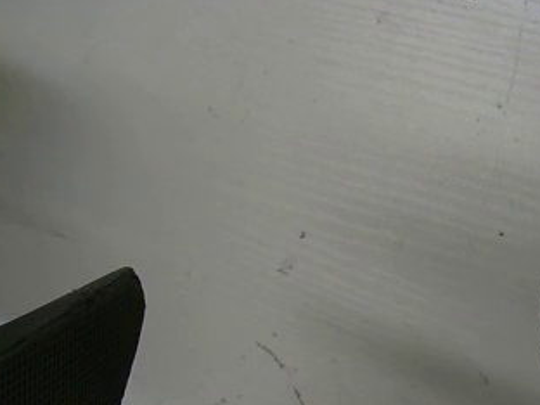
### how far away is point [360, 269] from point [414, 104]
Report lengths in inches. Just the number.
2.6

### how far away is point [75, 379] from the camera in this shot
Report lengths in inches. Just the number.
4.8

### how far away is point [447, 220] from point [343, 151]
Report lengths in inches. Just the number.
1.9

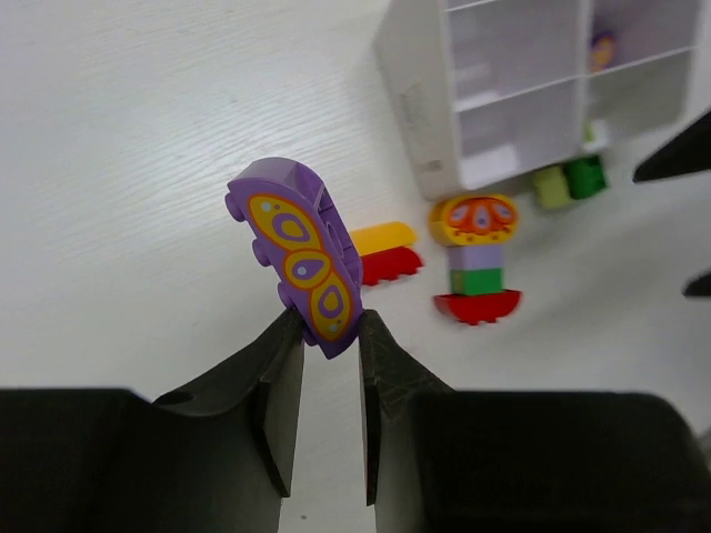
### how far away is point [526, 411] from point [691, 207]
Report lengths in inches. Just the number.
19.6

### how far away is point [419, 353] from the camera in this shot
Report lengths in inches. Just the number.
14.2

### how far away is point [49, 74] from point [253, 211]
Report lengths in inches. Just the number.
11.2

